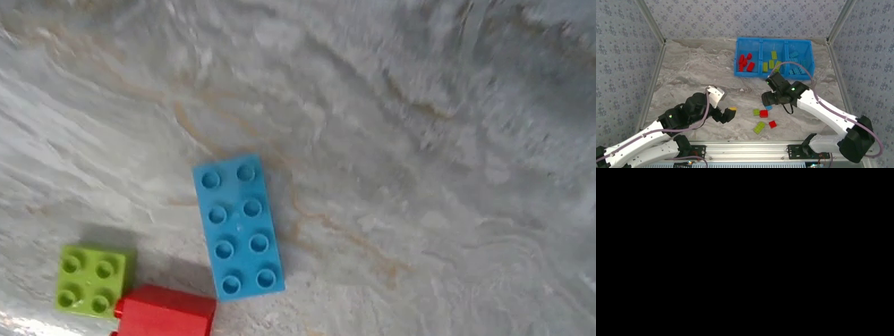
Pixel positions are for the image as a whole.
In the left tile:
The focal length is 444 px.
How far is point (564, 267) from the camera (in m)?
0.212
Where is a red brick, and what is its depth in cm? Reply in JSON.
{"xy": [161, 332], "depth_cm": 19.2}
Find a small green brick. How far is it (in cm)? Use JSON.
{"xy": [94, 280], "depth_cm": 20.7}
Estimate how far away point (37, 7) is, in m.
0.226
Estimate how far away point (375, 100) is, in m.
0.216
